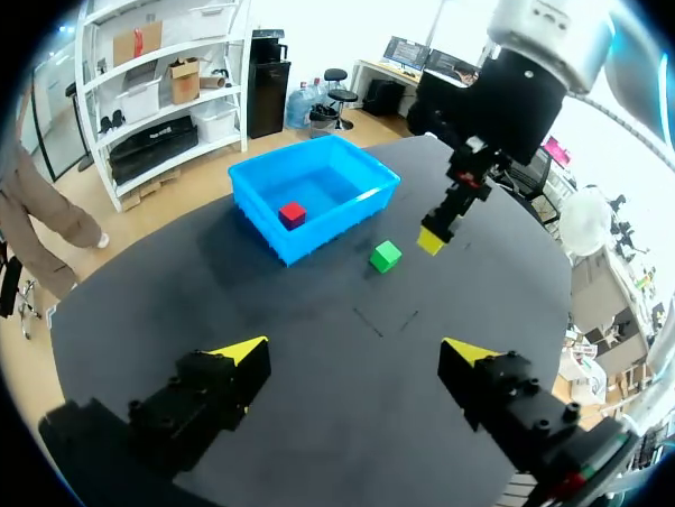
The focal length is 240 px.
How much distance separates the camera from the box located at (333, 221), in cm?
32
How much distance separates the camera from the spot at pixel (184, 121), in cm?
128
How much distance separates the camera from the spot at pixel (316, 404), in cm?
22
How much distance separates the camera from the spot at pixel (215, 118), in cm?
129
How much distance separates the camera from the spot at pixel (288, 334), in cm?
26
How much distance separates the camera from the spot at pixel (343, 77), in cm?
187
